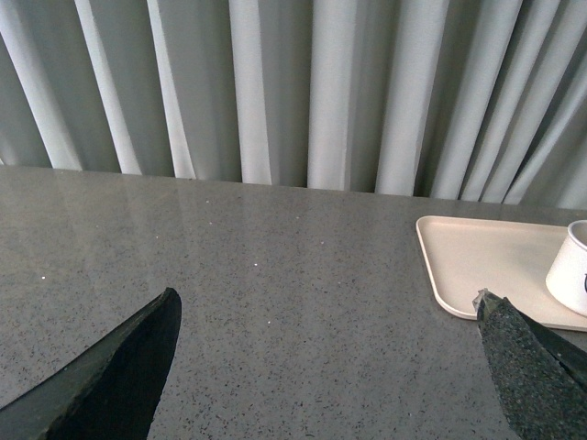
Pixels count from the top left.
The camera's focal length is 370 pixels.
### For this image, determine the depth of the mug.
16.0 inches.

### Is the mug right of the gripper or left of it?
Right.

